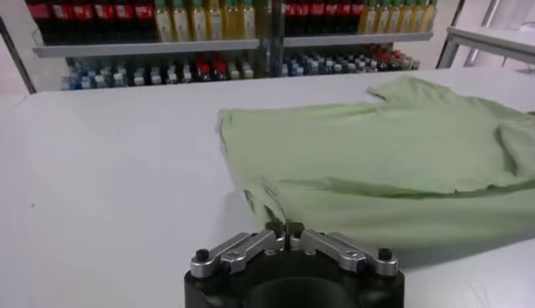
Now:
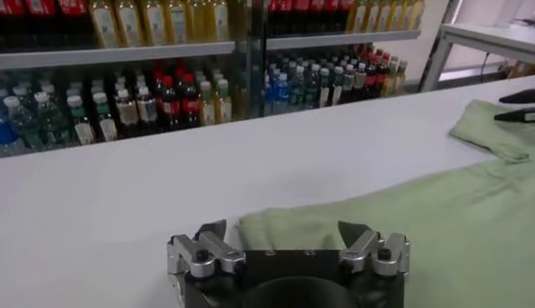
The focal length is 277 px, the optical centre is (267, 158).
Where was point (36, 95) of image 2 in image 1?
[114, 75]
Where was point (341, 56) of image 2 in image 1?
[357, 55]
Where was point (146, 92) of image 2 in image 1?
[189, 76]
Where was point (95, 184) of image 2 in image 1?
[152, 99]
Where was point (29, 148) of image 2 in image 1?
hidden
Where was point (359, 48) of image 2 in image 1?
[375, 49]
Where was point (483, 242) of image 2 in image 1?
[339, 133]
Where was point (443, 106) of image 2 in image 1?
[381, 80]
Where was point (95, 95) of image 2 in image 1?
[153, 77]
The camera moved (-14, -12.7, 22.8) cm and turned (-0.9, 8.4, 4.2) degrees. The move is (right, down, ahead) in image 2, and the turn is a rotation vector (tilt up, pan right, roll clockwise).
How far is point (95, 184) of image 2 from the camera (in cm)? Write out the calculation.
Match in image 1: (152, 99)
Lens distortion: small
Without the rotation = (152, 99) rotated by (0.9, -8.4, -4.2) degrees = (96, 100)
Parallax in y = 100 - 184 = -84 px
Pixels from centre = 100 - 158 = -58 px
Depth = (focal length × move down - pixels from centre × move ahead) / parallax = (277 × (-12.7) - (-58) × 22.8) / (-84) = (-3517.9 - (-1322.4)) / (-84) = -2195.5 / (-84) = 26.1 cm
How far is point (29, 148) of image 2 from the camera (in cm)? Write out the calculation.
Match in image 1: hidden, so can't triangulate
Estimated depth ≈ 89.4 cm
